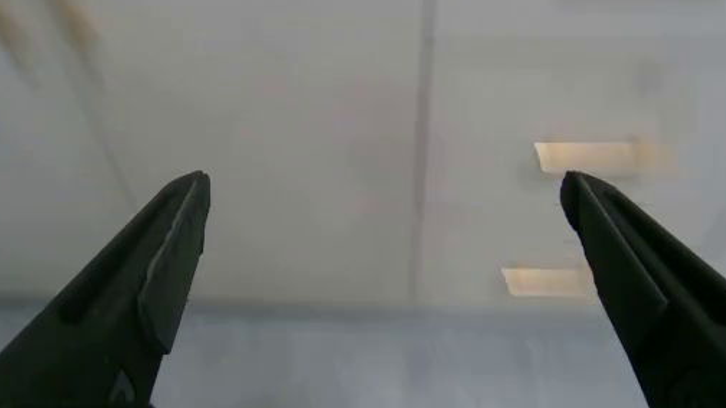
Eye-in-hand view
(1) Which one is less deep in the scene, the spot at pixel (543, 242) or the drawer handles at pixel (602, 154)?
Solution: the drawer handles at pixel (602, 154)
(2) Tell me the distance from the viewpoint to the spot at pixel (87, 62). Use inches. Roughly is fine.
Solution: around 21 in
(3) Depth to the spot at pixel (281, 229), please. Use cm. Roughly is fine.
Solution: around 71 cm
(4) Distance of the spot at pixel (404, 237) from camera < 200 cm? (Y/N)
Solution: Y
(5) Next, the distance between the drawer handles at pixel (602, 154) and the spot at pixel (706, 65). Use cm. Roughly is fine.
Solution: around 14 cm
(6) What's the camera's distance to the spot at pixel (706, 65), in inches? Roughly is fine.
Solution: around 19 in
